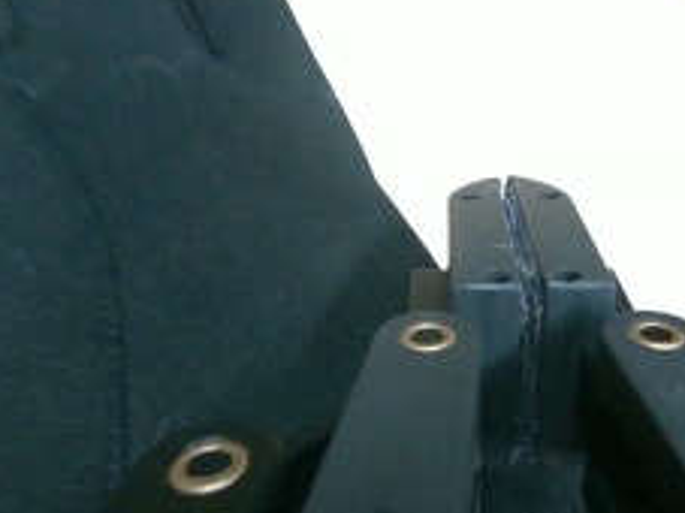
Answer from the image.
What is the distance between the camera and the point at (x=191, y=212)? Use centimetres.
About 11.6 cm.
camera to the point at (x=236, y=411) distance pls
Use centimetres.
Depth: 10.8 cm.
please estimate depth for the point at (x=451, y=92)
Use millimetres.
I'd say 143 mm.
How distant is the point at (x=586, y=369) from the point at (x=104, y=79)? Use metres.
I'd say 0.095 m.
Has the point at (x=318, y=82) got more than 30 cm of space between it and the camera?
No
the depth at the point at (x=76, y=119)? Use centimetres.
12.1 cm or so.
